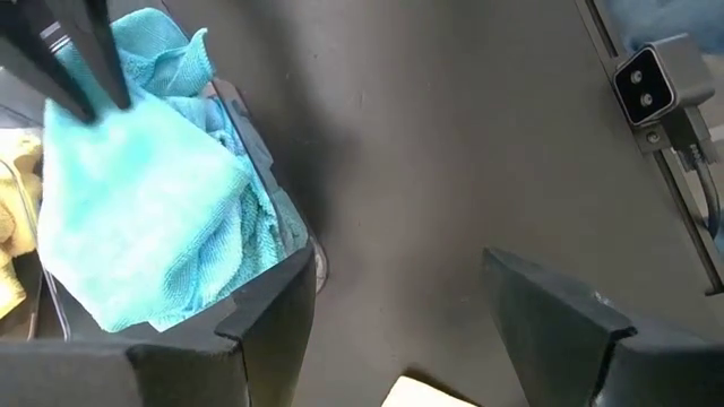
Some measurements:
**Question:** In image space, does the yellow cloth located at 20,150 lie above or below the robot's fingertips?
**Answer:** Above.

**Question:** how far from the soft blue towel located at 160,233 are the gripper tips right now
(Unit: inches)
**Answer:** 6.1 in.

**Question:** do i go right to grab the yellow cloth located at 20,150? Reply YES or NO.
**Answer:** NO.

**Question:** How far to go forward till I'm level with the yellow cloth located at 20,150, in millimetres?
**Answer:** 240 mm.

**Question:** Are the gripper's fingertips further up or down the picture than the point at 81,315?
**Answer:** Up.

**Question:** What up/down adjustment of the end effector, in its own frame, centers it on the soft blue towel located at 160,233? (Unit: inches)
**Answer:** Down 1.1 in.

